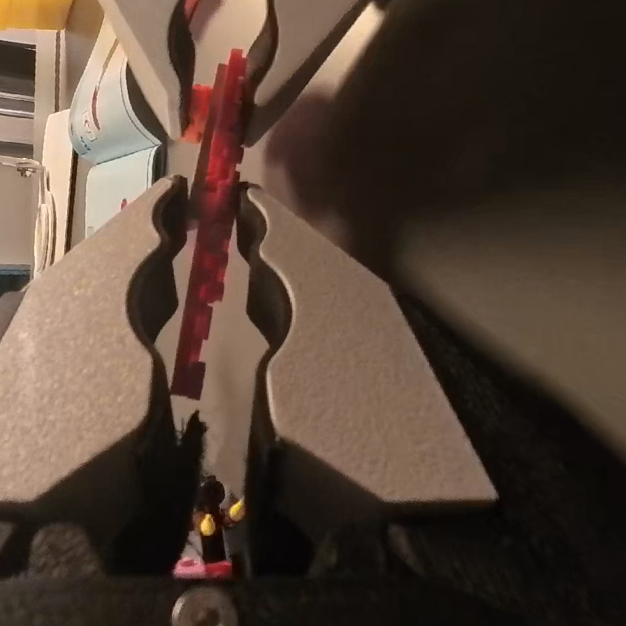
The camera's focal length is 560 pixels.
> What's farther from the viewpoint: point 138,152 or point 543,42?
I think point 138,152.
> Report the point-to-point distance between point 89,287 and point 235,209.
About 49 millimetres, straight-line.
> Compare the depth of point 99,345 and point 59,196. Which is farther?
Point 59,196 is farther.
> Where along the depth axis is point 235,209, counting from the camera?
Its depth is about 131 millimetres.
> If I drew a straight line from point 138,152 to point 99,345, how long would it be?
Around 202 millimetres.
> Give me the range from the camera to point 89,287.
It's roughly 91 millimetres from the lens.
